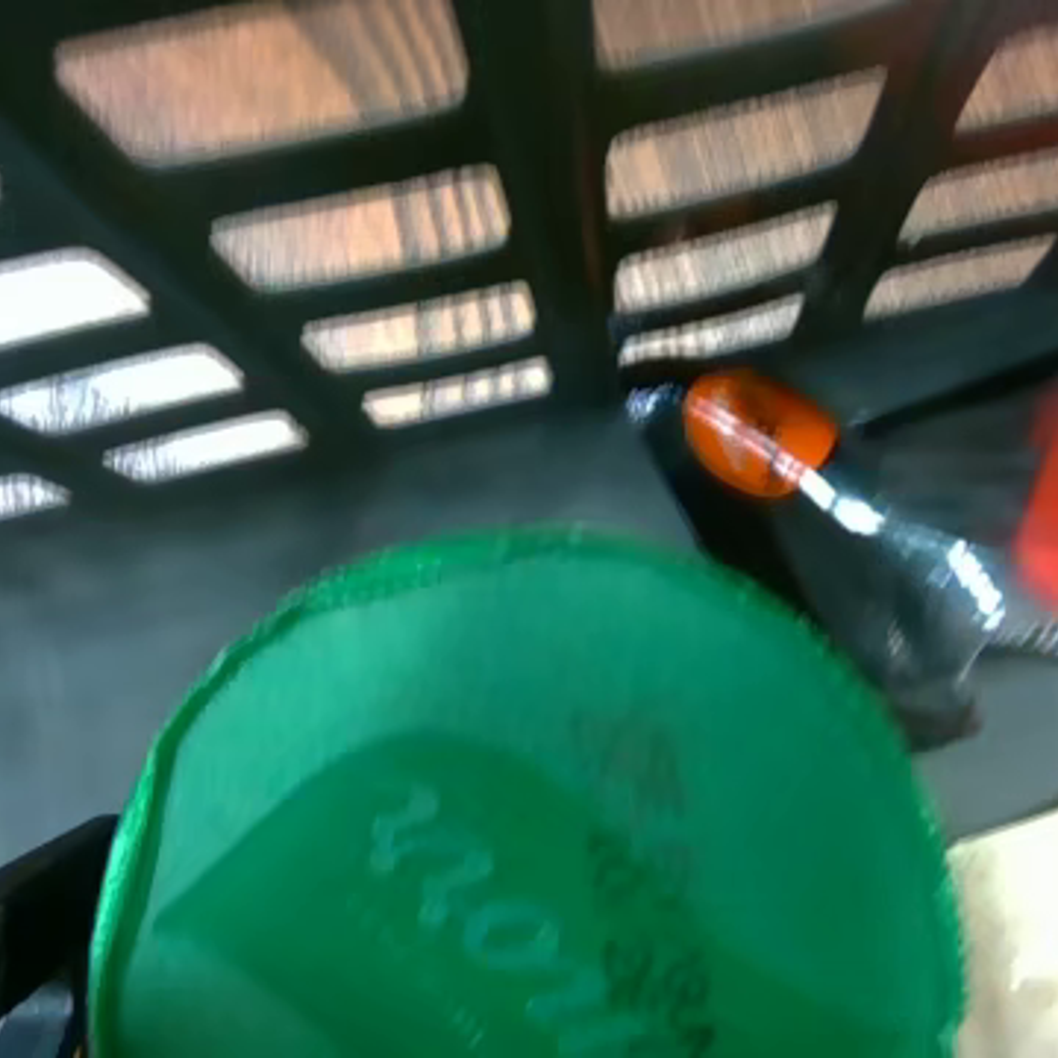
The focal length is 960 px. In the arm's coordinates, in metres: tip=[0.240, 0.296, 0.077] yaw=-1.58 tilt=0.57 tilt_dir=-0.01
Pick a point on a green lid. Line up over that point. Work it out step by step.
Green lid: at (527, 827)
Going straight down, the gripper lands at: (621, 869)
Error right in the image ≈ -0.006 m
Error up in the image ≈ 0.009 m
Image right, in the arm's axes = (cos(yaw), sin(yaw)) = (cos(-1.58), sin(-1.58)) = (-0.009, -1.000)
Image up, in the arm's axes = (-sin(yaw), cos(yaw)) = (1.000, -0.009)
Move = error right × image right + error up × image up = -0.006 × (-0.009, -1.000) + 0.009 × (1.000, -0.009) = (0.009, 0.006) m
Goal = tip + move = (0.240, 0.296) + (0.009, 0.006) = (0.249, 0.302) m
Length of the move = √(0.009² + 0.006²) = 0.011 m
Lined up to begin with (within 0.02 m)? 0.011 < 0.02, so yes
